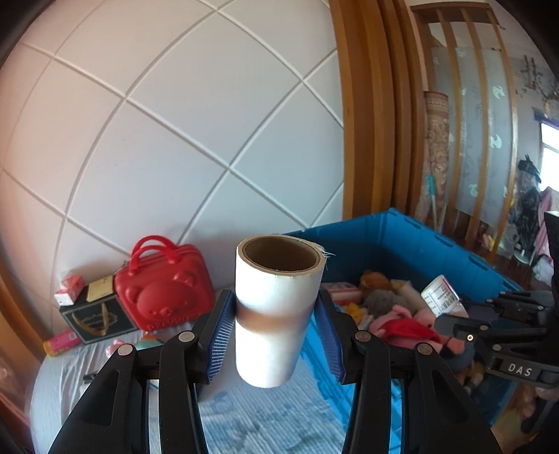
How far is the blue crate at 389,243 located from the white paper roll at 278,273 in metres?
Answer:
0.652 m
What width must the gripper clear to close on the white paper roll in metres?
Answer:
0.038 m
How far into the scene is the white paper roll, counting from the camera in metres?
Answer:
0.088 m
